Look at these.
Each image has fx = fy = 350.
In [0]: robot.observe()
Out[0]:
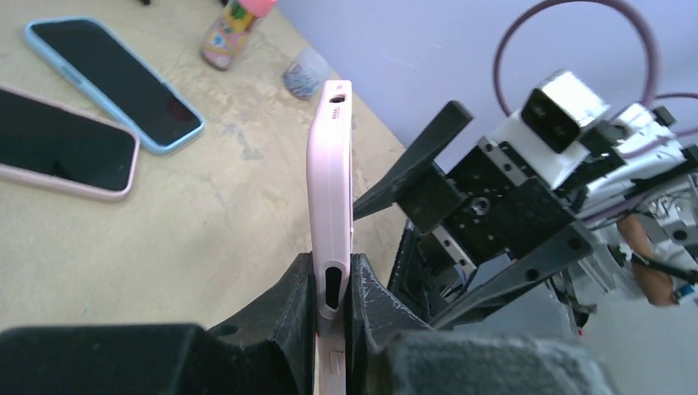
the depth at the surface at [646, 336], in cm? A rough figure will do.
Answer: 240
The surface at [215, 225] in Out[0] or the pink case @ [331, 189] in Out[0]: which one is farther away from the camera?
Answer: surface at [215, 225] in Out[0]
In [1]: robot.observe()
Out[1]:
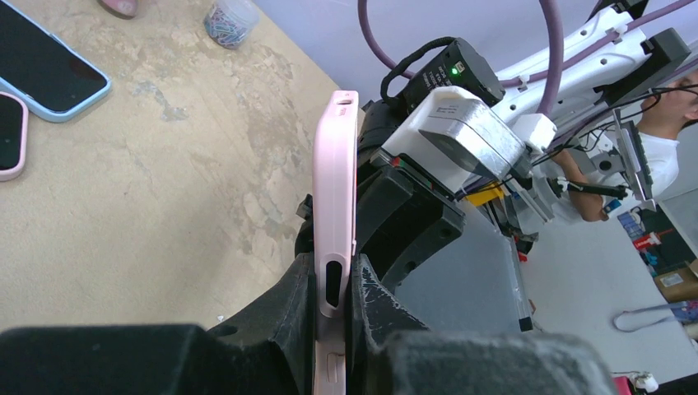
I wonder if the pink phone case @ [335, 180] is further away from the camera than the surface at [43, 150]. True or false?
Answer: False
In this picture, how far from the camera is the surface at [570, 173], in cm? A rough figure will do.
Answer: 129
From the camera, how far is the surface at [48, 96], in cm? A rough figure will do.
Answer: 29
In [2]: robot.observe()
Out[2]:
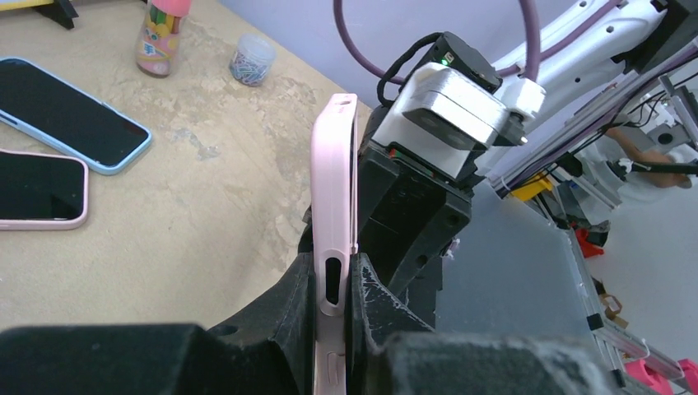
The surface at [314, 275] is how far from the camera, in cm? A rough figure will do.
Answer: 11
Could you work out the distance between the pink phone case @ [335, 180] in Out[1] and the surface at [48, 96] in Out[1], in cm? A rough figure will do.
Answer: 32
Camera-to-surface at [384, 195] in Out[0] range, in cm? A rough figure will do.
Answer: 26
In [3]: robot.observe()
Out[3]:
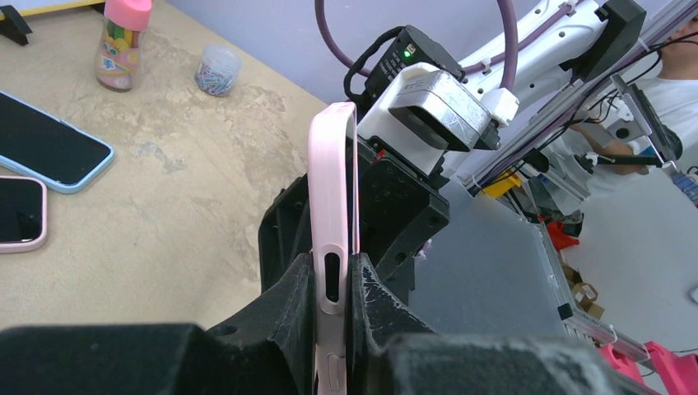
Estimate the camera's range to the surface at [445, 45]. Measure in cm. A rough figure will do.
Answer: 66
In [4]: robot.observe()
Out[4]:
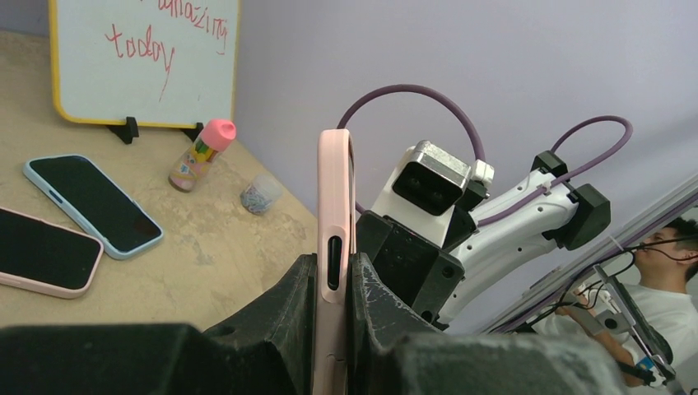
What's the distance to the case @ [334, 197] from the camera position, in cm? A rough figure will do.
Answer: 13
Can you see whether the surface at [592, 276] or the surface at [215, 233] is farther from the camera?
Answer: surface at [592, 276]
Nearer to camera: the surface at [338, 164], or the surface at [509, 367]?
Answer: surface at [509, 367]
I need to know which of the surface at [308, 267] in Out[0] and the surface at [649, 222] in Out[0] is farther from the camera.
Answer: surface at [649, 222] in Out[0]
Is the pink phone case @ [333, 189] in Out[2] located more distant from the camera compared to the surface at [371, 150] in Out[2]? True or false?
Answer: False
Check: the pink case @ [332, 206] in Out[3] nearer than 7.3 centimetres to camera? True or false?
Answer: False
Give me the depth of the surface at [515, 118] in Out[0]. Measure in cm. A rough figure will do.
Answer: 26
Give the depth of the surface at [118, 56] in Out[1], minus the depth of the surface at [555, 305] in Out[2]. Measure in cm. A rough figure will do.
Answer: -31
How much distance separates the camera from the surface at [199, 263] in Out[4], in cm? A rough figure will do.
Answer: 47
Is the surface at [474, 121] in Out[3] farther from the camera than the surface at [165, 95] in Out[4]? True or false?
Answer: False
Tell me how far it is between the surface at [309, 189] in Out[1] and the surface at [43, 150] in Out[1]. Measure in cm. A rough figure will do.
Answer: 29
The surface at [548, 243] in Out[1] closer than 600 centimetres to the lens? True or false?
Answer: True
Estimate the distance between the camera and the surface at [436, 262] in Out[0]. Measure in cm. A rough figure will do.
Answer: 53
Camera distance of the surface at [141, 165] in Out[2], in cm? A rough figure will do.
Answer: 38
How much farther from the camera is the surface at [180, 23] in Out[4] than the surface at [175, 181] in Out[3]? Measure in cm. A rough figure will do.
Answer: 16
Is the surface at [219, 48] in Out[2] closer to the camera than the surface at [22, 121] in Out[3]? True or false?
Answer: False
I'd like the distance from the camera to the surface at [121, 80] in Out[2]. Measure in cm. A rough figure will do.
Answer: 43
